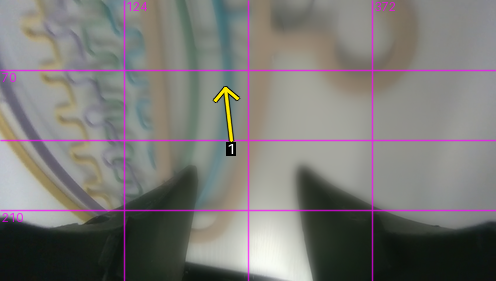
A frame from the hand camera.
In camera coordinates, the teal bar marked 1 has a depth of 243 mm.
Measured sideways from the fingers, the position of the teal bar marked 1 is 22 mm left.
